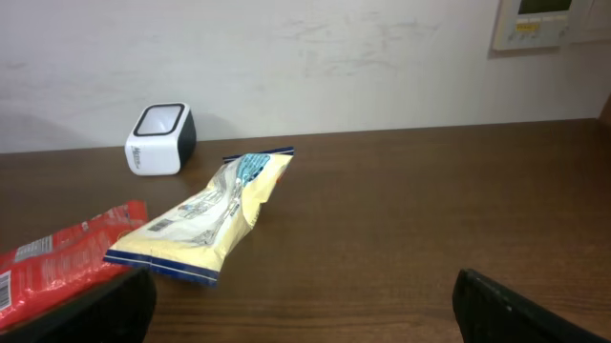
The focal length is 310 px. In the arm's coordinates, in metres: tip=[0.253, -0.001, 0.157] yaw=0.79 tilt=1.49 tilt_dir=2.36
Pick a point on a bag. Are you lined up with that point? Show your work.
Bag: at (50, 270)
Where the gripper would land, going straight down: below the image
Offset right in the image: about -0.258 m
Offset up in the image: about 0.147 m
Image right, in the arm's axes = (cos(yaw), sin(yaw)) = (cos(0.79), sin(0.79)) = (0.704, 0.710)
Image up, in the arm's axes = (-sin(yaw), cos(yaw)) = (-0.710, 0.704)
Move = offset right * image right + offset up * image up = -0.258 * (0.704, 0.710) + 0.147 * (-0.710, 0.704) = (-0.286, -0.080) m
New position = tip + move = (0.253, -0.001) + (-0.286, -0.080) = (-0.033, -0.081) m
Distance to move = sqrt((-0.286)^2 + (-0.080)^2) = 0.297 m
Lined up (within 0.02 m)? 0.297 >= 0.02, so no
